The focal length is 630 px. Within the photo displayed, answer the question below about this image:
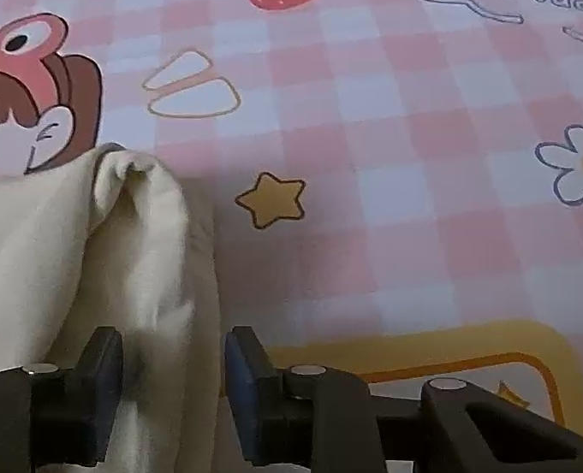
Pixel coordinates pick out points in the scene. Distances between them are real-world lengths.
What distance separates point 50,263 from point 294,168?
114 millimetres

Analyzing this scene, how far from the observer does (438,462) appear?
0.265 feet

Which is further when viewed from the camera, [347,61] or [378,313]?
[347,61]

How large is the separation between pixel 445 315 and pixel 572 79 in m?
0.132

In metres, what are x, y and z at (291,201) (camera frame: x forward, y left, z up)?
(0.230, 0.000, 0.013)

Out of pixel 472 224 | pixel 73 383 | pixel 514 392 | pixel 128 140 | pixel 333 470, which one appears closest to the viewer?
pixel 333 470

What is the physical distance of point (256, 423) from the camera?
9.3 centimetres

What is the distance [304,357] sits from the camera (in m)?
0.194

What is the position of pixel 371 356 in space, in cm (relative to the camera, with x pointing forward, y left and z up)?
(19.3, -2.5, -3.7)

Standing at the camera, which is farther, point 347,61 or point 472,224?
point 347,61

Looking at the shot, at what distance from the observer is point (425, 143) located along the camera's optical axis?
0.242 meters

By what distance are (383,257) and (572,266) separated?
6.7 centimetres

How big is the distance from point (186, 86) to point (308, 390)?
0.202m

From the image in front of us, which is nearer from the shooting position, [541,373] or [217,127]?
[541,373]

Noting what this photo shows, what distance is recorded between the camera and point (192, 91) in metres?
0.269

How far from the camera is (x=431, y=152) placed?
9.40 inches

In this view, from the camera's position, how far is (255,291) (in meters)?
0.210

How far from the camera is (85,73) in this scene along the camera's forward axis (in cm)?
28.3

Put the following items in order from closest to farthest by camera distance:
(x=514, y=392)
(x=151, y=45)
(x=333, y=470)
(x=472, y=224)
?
(x=333, y=470), (x=514, y=392), (x=472, y=224), (x=151, y=45)

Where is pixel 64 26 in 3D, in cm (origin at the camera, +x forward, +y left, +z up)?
(30.9, 11.7, 11.1)

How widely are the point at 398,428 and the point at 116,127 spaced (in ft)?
0.672

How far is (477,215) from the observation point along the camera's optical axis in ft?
0.724

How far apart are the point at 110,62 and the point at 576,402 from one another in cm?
24.5
